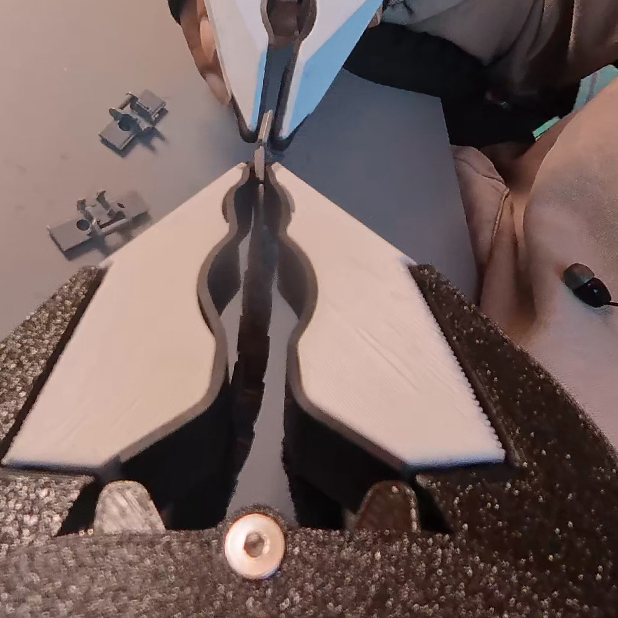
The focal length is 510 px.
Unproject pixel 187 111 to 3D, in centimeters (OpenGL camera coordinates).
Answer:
(-5.8, 9.5, -22.7)

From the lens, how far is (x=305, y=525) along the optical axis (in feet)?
0.624

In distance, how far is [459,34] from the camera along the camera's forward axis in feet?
1.119

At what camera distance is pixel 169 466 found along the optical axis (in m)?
0.071

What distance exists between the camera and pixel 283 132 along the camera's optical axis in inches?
5.73

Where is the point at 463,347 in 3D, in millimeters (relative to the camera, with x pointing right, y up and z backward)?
(24, -5, -84)

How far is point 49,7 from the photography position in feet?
0.668

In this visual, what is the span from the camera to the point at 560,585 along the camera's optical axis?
0.199ft

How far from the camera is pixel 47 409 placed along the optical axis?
0.232 feet

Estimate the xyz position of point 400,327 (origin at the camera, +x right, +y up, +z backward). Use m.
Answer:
(0.015, -0.002, -0.087)

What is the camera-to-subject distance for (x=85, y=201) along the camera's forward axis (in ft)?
0.592

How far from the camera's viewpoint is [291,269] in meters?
0.105
